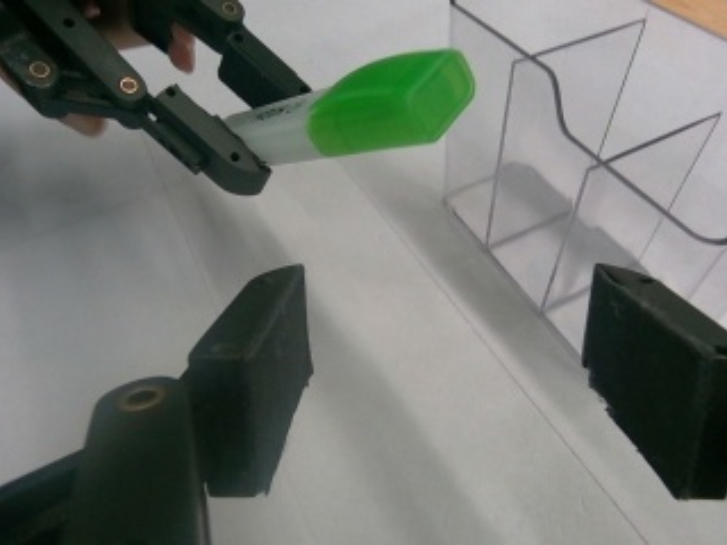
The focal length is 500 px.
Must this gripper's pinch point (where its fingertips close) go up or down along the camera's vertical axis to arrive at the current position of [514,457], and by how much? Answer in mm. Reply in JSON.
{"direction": "down", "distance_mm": 59}

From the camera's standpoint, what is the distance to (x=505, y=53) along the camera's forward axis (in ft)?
0.523

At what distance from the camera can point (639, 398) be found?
7.8 cm

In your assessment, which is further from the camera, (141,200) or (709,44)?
(141,200)

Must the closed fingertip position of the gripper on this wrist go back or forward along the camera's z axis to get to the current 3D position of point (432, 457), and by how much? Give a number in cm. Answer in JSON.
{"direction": "forward", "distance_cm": 6.4}

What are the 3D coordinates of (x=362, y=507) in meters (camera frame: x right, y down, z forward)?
(0.000, 0.080, 0.168)

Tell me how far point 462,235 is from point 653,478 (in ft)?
0.428

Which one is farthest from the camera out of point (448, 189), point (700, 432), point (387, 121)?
point (448, 189)

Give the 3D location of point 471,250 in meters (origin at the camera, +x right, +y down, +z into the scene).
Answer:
(0.052, -0.010, 0.235)

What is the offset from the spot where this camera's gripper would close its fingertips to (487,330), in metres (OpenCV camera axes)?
(0.035, 0.018, 0.094)

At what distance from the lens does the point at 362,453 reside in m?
0.179

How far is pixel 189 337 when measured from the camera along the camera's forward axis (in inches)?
8.70

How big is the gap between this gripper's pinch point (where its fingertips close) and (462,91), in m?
0.049

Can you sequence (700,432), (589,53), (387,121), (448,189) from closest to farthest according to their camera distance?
(700,432) → (387,121) → (589,53) → (448,189)

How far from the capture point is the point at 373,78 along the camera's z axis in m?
0.116

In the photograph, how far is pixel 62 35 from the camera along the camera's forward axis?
14.7cm

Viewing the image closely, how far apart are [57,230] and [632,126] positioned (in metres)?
0.282

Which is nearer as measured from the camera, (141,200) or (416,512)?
(416,512)

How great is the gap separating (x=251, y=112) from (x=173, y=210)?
12.5 centimetres

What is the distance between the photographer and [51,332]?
22.9 cm

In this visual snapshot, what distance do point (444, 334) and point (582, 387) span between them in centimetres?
5.8

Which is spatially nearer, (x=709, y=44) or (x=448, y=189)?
(x=709, y=44)

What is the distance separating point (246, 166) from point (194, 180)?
0.140m

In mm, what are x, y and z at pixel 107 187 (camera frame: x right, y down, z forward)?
(-142, -48, 288)

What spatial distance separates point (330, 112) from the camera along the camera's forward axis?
0.127 meters

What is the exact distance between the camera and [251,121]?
16.2 cm

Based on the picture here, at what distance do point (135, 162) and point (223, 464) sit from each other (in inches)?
10.65
